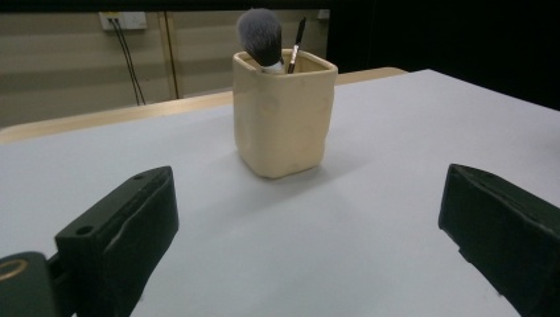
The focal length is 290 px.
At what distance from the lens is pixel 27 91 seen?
110.1 centimetres

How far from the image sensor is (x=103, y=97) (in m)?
1.270

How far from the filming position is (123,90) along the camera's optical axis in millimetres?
1303

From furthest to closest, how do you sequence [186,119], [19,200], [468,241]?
[186,119] > [19,200] > [468,241]

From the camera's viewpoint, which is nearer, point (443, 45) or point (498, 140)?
point (498, 140)

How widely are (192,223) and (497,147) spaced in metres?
0.396

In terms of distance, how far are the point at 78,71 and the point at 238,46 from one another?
756mm

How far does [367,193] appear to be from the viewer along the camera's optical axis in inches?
11.24

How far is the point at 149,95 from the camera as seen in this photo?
1.395 metres

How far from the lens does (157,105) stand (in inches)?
18.66

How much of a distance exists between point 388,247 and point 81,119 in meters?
0.444

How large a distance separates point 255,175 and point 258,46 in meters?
0.137

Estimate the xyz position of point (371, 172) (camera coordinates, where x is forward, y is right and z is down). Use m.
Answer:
(0.316, 0.100, 0.015)

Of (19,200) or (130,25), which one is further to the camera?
(130,25)

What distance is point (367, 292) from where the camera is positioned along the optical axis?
0.646 feet

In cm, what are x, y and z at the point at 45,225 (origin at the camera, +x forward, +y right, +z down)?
(22.9, -19.0, 5.4)

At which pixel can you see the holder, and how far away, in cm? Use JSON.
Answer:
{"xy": [283, 115], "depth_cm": 24.7}

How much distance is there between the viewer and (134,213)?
7.1cm
